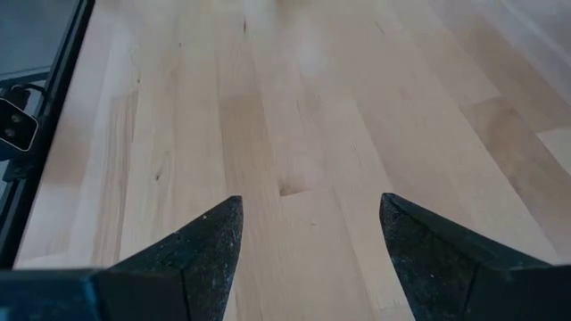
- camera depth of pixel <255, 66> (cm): 34
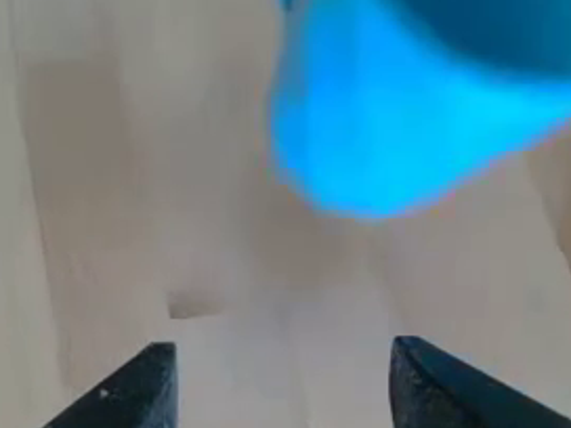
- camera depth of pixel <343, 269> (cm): 31
